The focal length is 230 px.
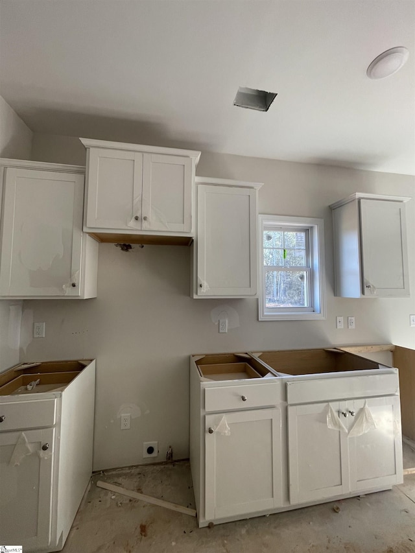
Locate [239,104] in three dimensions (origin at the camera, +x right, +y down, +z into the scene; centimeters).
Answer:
(22, -118, 161)

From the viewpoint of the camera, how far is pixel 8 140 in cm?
164

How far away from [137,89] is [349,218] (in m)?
2.03

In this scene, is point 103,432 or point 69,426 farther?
point 103,432

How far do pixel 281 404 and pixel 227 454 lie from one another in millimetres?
468

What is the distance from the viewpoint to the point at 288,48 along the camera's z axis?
123cm

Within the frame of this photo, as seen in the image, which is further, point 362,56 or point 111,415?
point 111,415

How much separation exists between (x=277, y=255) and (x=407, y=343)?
1.73m

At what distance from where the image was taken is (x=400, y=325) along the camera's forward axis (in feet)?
8.19

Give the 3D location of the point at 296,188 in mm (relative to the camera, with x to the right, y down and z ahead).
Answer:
(886, -877, 2344)

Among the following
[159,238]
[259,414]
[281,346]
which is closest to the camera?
[259,414]

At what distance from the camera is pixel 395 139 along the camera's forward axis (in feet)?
6.57

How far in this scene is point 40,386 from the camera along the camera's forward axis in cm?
173

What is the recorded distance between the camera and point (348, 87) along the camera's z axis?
1478mm

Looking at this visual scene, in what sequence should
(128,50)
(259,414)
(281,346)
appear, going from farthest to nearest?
(281,346) > (259,414) > (128,50)

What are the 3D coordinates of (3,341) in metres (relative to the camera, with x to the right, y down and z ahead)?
(-1.40, 0.45, 1.61)

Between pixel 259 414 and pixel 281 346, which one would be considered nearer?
pixel 259 414

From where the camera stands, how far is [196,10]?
1.07 meters

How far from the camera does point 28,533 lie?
1.26 metres

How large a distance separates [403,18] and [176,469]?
124 inches

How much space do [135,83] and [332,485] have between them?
116 inches

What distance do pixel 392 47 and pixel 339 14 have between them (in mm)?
399

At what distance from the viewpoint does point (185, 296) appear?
2066mm
